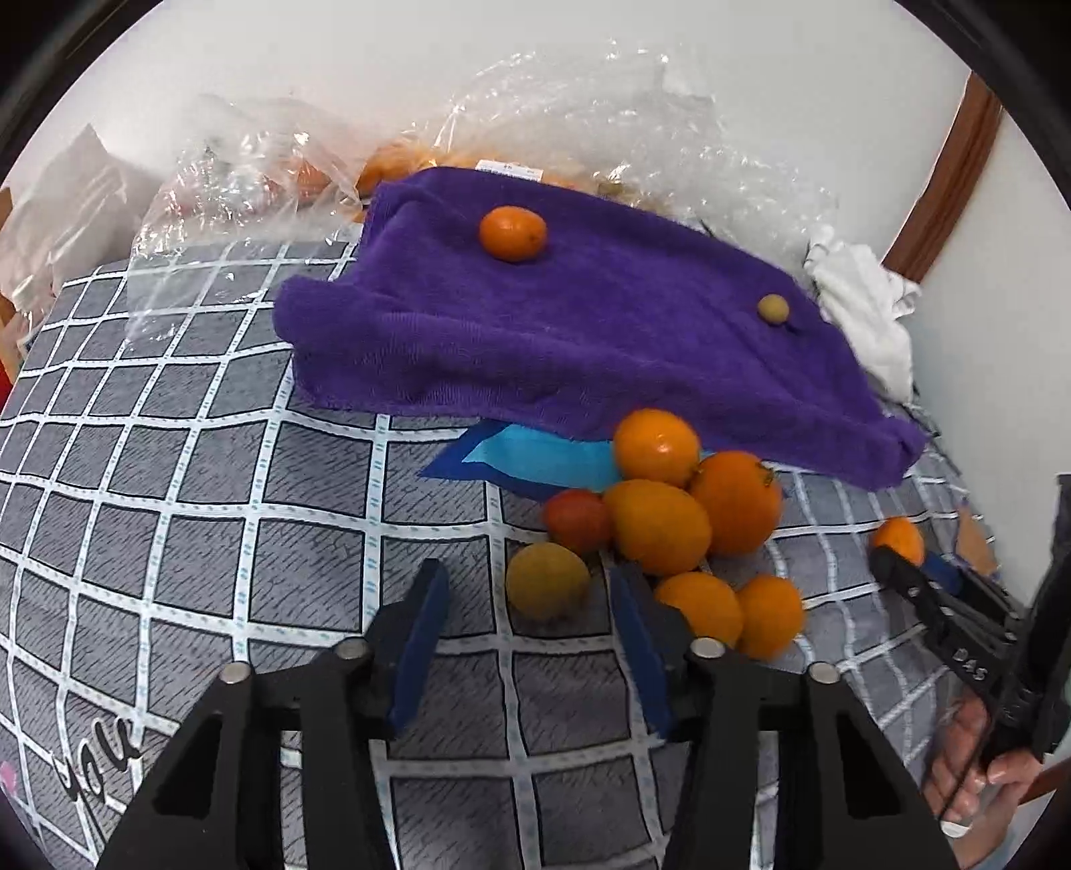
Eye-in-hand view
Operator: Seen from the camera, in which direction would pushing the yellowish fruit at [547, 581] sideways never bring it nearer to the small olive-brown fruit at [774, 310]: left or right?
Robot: Left.
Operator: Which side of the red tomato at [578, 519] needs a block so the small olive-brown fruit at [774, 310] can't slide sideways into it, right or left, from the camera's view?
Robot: Right.
